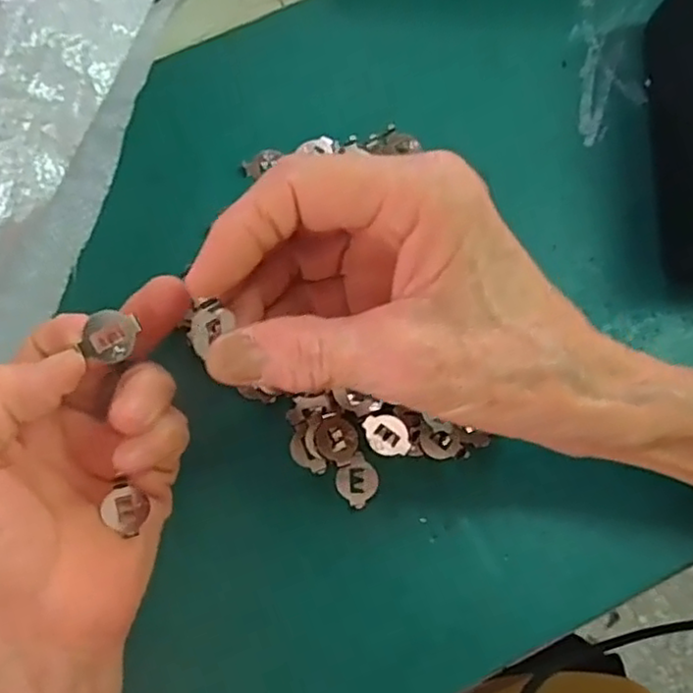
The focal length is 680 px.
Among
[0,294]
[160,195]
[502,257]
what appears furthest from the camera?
[160,195]

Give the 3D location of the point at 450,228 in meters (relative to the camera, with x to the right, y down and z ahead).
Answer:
(0.026, -0.030, 0.188)

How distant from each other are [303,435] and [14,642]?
0.13 meters

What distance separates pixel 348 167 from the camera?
189 millimetres

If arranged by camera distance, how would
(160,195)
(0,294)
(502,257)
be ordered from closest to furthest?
(502,257) → (0,294) → (160,195)

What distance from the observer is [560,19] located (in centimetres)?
34.7

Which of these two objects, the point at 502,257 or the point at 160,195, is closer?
the point at 502,257

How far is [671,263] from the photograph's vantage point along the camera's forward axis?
316mm

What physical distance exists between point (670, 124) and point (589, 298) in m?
0.09

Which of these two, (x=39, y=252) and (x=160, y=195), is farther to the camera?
(x=160, y=195)

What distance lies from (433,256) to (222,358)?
0.07 meters

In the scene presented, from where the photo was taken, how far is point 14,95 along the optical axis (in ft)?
0.76

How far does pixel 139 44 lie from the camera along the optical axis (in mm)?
298

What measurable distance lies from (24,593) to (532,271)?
173mm

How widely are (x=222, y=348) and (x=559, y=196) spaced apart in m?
0.19

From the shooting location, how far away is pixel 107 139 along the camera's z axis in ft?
0.96

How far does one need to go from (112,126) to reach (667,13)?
9.72 inches

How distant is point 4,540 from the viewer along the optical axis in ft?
0.60

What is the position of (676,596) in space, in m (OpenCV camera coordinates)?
(0.481, 0.376, 1.035)

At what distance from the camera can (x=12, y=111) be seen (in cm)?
23.3

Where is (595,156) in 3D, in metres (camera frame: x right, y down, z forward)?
(0.107, -0.082, 0.324)

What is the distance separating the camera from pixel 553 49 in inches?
13.47
